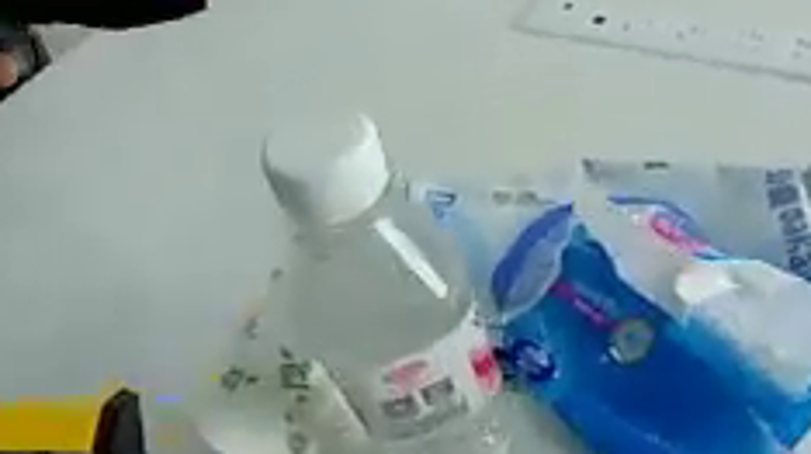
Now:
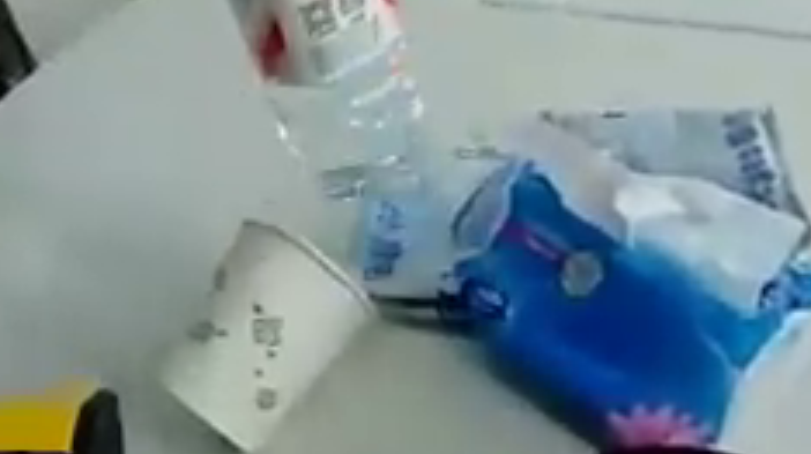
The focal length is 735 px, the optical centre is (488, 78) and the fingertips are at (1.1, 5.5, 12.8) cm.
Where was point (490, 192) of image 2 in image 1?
[538, 249]
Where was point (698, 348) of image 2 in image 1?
[746, 424]
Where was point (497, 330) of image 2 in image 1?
[544, 391]
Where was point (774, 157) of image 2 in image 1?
out of view
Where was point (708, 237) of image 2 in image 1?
[760, 317]
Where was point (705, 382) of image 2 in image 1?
out of view
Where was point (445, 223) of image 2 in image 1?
[486, 273]
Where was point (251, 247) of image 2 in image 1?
[282, 295]
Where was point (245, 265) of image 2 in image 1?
[276, 312]
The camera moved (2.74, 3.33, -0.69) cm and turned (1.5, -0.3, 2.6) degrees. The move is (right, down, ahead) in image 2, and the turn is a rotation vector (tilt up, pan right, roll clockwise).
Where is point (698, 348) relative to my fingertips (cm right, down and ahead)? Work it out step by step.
In image 1: (746, 424)
Lens distortion: too large to triangulate
Depth ≈ 23.9 cm
Right of the camera ≈ 7.4 cm
Down from the camera ≈ 9.5 cm
Offset = (right, down, depth) − fingertips = (7.4, 9.5, 23.9) − (1.1, 5.5, 12.8) = (6.3, 4.0, 11.1) cm
Is that point where the fingertips would close? no
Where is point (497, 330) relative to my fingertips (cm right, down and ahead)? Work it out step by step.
In image 1: (544, 391)
Lens distortion: too large to triangulate
Depth ≈ 29.2 cm
Right of the camera ≈ 0.4 cm
Down from the camera ≈ 10.5 cm
Offset = (right, down, depth) − fingertips = (0.4, 10.5, 29.2) − (1.1, 5.5, 12.8) = (-0.7, 5.0, 16.4) cm
Is that point where the fingertips would close? no
